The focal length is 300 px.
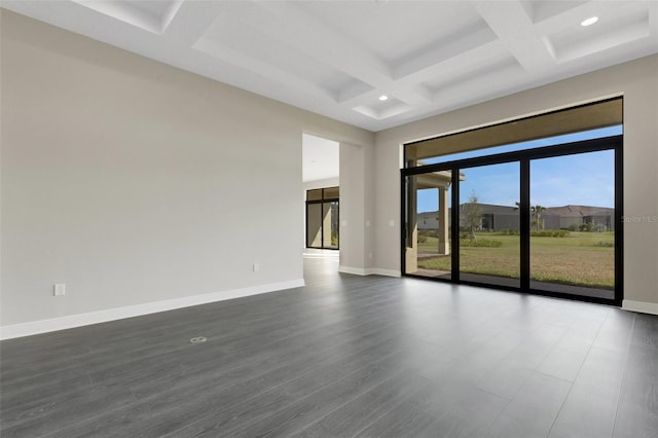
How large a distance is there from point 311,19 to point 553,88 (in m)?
3.73

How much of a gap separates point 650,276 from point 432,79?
3883mm

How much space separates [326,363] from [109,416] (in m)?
1.41

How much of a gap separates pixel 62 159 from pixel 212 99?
79.3 inches

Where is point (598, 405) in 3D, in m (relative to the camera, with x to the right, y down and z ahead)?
(1.63, 1.13, 1.84)

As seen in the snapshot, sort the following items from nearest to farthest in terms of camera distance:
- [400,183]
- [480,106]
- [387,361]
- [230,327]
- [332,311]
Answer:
[387,361], [230,327], [332,311], [480,106], [400,183]

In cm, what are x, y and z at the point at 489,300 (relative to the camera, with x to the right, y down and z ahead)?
(231, 117, 438)

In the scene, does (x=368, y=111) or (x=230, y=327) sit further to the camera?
(x=368, y=111)

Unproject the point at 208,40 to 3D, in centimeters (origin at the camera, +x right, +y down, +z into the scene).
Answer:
(-149, -221, 377)

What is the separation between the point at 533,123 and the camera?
4887mm

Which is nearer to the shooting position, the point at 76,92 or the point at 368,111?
the point at 76,92

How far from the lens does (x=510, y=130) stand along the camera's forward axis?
16.8 feet

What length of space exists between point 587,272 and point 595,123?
7.10 ft

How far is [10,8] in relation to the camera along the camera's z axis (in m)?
3.05

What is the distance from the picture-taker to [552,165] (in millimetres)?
4723

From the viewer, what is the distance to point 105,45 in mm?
3604

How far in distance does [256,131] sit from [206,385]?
3.89m

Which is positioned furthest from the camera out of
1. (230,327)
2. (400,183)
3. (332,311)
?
(400,183)

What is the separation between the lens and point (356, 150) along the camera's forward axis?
702 centimetres

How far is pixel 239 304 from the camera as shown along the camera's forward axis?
13.9 ft

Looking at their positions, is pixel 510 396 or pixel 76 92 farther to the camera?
pixel 76 92

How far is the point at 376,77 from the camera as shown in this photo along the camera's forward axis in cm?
439

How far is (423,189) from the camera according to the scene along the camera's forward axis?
638 centimetres
